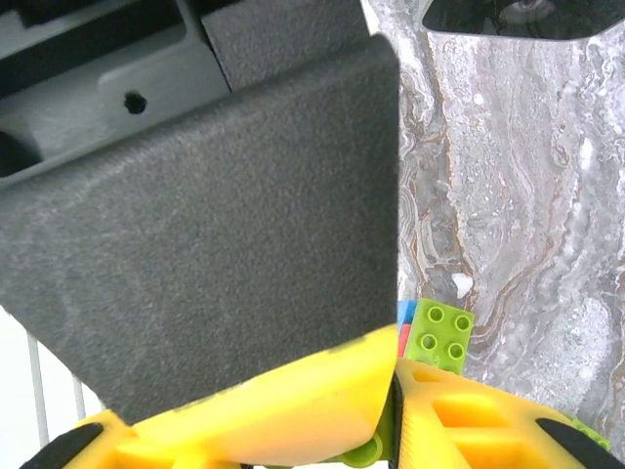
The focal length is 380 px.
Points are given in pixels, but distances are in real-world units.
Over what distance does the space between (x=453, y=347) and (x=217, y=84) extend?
0.209 metres

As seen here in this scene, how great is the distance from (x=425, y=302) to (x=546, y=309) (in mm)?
177

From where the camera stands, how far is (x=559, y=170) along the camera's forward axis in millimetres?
356

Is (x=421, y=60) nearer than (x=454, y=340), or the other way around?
(x=454, y=340)

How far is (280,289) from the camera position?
0.148 feet

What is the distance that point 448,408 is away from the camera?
0.231 ft

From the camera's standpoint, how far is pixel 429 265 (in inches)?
13.08

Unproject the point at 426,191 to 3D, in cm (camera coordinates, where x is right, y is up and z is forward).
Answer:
(10.2, 4.0, 34.5)

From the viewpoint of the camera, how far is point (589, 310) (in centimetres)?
33.1

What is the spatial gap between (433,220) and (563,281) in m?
0.128

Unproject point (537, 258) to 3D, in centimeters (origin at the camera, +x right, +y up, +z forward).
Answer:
(20.0, -2.1, 33.8)

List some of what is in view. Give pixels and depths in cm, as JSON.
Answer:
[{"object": "green duplo block", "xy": [441, 334], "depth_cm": 21.7}, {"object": "green nub", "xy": [366, 449], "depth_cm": 7.4}, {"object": "dark grey housing", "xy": [195, 215], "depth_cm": 4.4}]

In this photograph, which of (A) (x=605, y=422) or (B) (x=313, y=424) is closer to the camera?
(B) (x=313, y=424)

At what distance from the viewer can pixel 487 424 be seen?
69mm

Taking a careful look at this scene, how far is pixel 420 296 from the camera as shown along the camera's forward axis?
1.071ft

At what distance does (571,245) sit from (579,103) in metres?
0.145

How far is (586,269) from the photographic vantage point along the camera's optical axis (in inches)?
13.33

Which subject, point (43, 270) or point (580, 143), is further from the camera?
point (580, 143)
